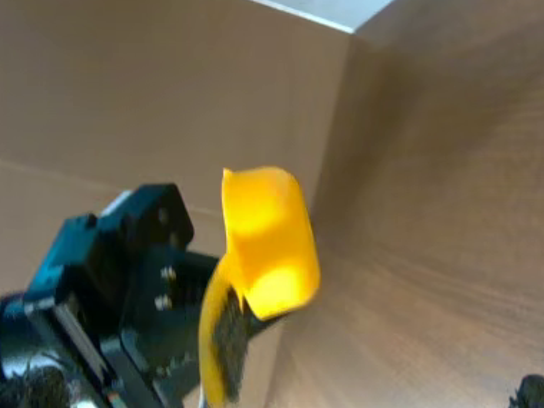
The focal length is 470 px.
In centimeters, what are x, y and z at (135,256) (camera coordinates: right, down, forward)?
(-6.6, 2.6, 22.8)

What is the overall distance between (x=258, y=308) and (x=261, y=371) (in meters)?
0.821

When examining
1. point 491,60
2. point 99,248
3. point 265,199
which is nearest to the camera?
point 265,199

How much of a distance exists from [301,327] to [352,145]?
1.101 feet

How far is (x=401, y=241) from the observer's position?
55.3 cm

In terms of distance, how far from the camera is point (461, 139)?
0.479m

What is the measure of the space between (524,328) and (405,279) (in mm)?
187

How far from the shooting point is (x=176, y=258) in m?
0.226

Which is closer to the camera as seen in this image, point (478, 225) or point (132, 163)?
point (478, 225)

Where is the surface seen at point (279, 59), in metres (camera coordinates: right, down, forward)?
(0.016, -0.276, 0.904)

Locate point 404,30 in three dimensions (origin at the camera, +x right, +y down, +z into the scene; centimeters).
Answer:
(19.6, -25.6, 68.7)

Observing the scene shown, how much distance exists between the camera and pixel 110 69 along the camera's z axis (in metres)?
0.855

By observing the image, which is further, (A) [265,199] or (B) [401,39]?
(B) [401,39]

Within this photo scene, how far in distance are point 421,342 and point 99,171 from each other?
0.646 metres

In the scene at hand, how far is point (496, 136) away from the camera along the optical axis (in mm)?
425

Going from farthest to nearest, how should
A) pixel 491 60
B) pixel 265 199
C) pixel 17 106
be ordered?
pixel 17 106, pixel 491 60, pixel 265 199

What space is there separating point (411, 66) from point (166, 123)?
1.499 feet

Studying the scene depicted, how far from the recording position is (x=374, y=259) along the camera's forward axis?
0.611m

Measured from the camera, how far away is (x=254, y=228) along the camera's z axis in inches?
6.96

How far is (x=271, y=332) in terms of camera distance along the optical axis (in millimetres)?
940

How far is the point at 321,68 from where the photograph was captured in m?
0.918

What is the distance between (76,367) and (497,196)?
1.187 ft
